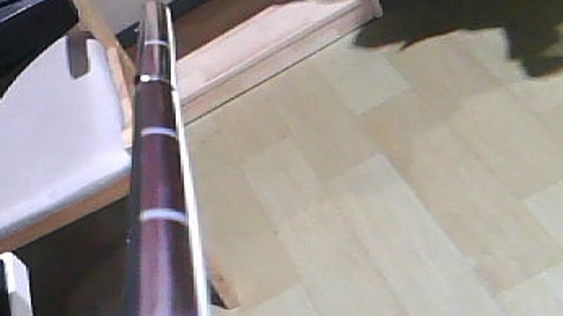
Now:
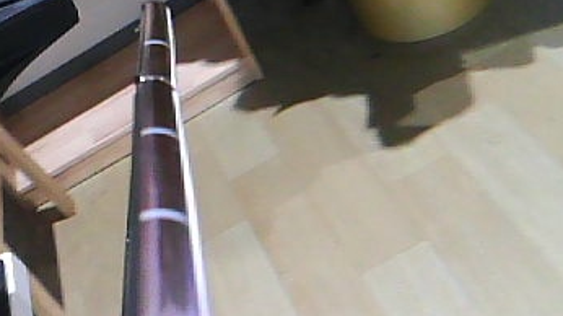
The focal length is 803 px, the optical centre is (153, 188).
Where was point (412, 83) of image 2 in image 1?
[553, 15]
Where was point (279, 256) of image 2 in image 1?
[424, 187]
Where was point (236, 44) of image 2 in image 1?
out of view
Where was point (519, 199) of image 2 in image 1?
out of view
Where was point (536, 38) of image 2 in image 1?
out of view
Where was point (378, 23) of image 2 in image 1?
out of view
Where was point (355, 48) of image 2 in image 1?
out of view
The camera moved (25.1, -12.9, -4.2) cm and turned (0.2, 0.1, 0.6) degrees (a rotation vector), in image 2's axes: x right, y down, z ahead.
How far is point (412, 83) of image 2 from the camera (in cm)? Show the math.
Same point in image 1: (553, 15)
Lens distortion: too large to triangulate
Estimated depth ≈ 163.7 cm
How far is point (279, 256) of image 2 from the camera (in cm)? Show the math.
Same point in image 1: (424, 187)
Lens distortion: small
Corrected for the turn = (424, 187) rotated by (-0.2, -0.1, -0.6) degrees = (422, 187)
Shift in x = 422 - 279 = 143 px
Pixels from centre = 422 - 153 = 269 px
Depth = (focal length · move right - pixels from centre · move ahead) / shift = (803 · 25.1 - 269 · (-4.2)) / 143 = (20155.3 - (-1129.8)) / 143 = 21285.1 / 143 = 148.8 cm
